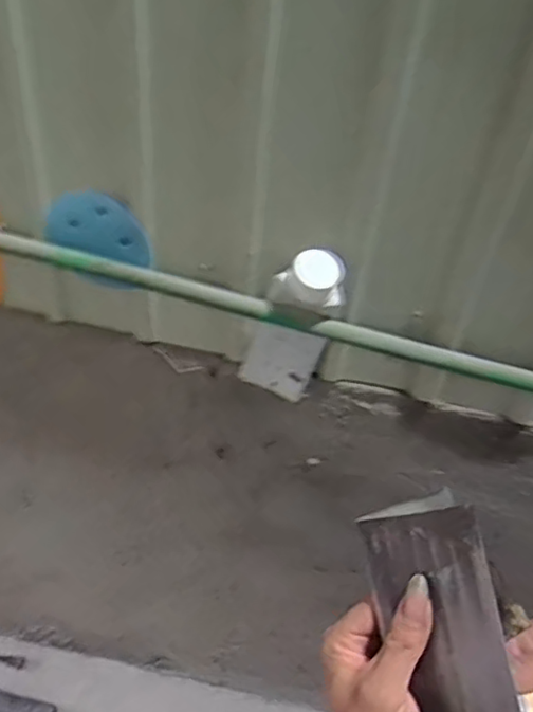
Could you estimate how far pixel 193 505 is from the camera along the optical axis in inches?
40.00

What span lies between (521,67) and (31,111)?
1.433ft

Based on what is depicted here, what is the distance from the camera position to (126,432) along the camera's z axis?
0.941 m

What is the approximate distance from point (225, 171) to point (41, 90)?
18.4 centimetres

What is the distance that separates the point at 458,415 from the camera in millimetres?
799

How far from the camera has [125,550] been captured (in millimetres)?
1128

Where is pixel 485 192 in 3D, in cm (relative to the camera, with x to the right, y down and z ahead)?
(20.4, -15.1, 64.0)

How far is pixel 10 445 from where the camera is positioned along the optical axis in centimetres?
100.9

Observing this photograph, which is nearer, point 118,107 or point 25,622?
point 118,107

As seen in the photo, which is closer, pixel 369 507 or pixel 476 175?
pixel 476 175

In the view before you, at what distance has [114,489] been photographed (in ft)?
3.389

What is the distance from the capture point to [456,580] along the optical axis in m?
0.378

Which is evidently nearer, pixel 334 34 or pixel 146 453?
pixel 334 34

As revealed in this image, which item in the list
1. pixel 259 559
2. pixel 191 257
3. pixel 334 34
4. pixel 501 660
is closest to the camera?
pixel 501 660

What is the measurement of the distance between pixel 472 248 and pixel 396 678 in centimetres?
46.0

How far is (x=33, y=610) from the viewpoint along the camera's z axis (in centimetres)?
135.3

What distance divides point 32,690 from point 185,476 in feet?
2.509

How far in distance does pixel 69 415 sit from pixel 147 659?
2.356ft

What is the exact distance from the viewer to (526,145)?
0.584 metres

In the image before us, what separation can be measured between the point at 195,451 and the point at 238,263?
32.9 centimetres

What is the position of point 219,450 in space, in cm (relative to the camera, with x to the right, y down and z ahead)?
(-6.5, 13.1, 92.2)

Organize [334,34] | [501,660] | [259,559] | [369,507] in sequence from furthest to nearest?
[259,559] > [369,507] > [334,34] > [501,660]

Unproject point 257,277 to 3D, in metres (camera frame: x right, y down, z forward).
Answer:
(-0.010, -0.082, 0.717)
